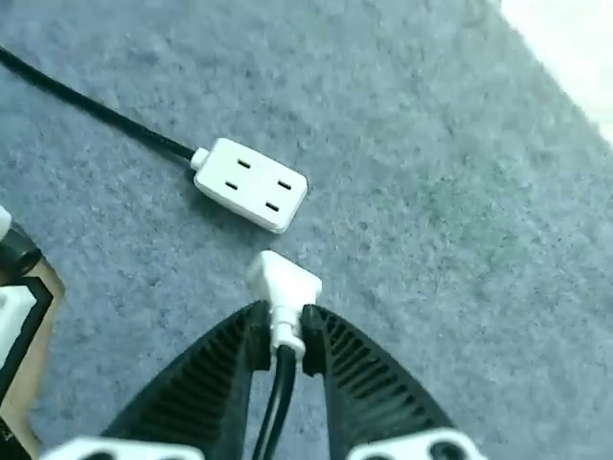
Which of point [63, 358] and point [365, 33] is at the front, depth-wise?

Point [63, 358]

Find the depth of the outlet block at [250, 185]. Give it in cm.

20.3cm

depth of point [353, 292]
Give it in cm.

22.1cm

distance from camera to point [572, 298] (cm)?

23.6cm

